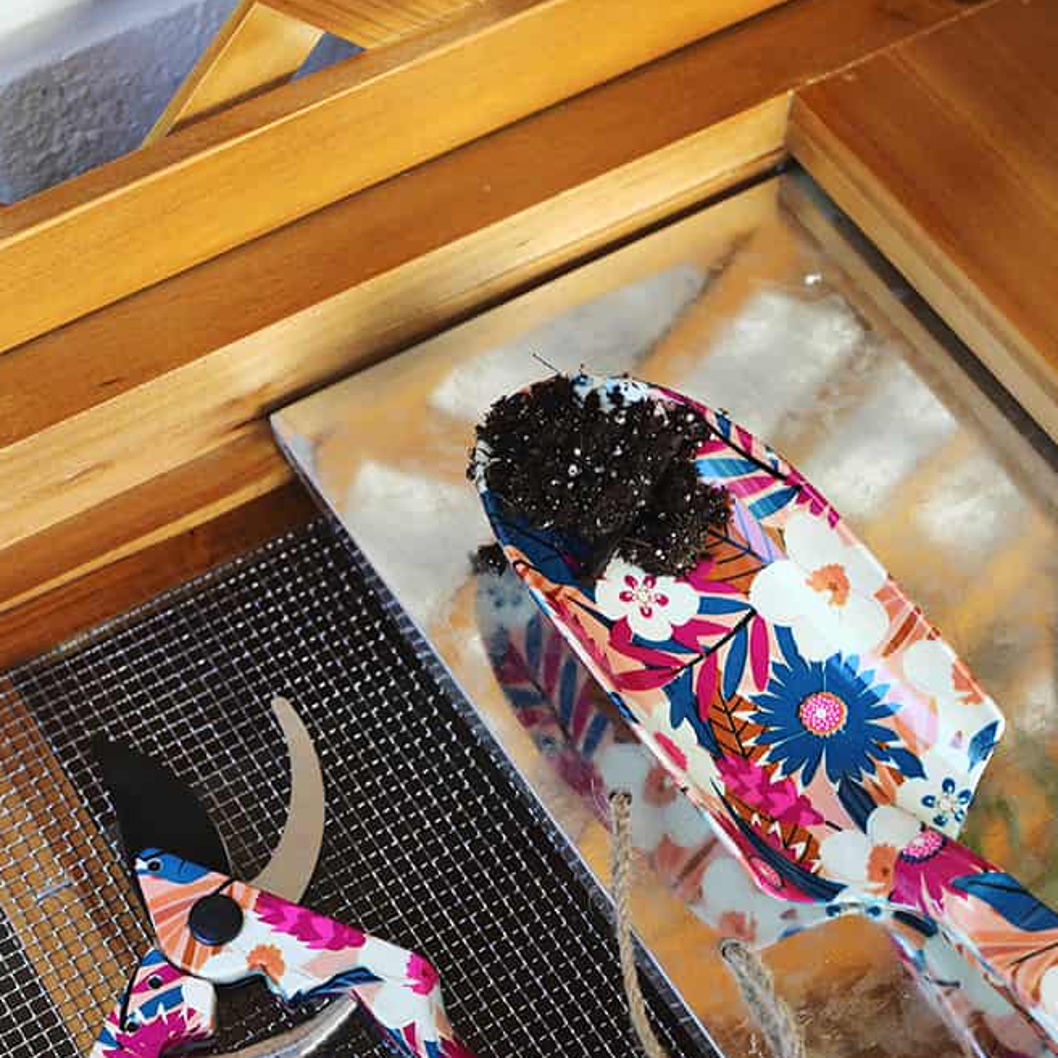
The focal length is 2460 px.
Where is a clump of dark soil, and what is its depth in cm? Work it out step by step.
Location: (602, 473)
Opposite edges: (484, 420), (718, 526)
Size in the image = sqrt((718 - 484)**2 + (526 - 420)**2) = 257 px
True size ~ 6.5 cm
Depth = focal length * true size / size in the image = 2460 * 6.5 / 257 = 62.2 cm
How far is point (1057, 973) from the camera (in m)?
0.593
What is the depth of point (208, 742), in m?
0.712
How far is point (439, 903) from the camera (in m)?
0.685
